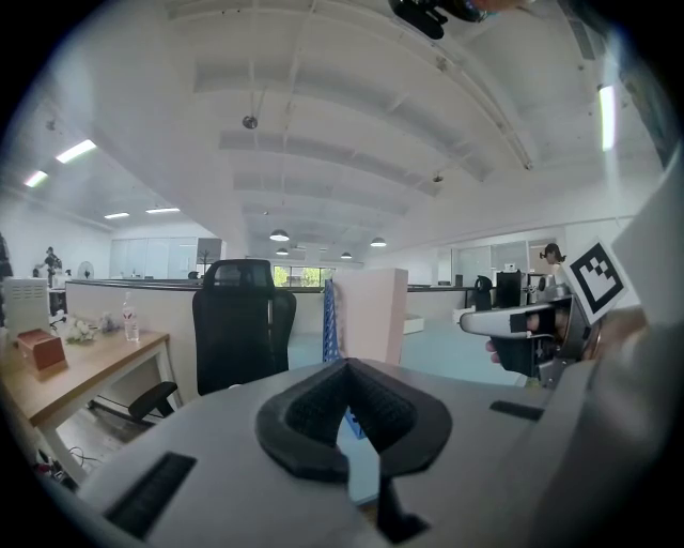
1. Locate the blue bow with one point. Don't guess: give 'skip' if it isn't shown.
skip
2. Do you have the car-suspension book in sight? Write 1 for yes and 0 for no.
0
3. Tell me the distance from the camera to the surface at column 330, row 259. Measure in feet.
about 21.3 feet
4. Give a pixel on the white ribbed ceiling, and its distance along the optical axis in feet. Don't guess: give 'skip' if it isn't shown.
column 354, row 139, 8.3 feet
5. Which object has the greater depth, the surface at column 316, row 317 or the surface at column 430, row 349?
the surface at column 316, row 317
